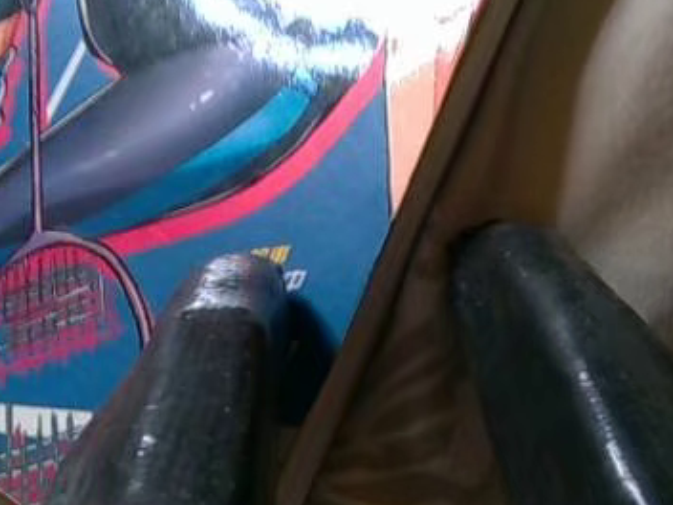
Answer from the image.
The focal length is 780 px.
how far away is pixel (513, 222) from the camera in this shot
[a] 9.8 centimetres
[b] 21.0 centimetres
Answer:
a
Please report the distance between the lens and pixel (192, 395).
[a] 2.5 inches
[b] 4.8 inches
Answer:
a
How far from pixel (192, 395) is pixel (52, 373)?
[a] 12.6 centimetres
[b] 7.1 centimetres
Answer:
b
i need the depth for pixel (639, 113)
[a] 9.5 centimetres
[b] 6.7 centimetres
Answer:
a
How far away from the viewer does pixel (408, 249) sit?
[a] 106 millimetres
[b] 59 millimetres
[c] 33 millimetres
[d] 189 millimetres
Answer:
a
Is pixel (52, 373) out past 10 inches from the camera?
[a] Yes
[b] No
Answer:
b
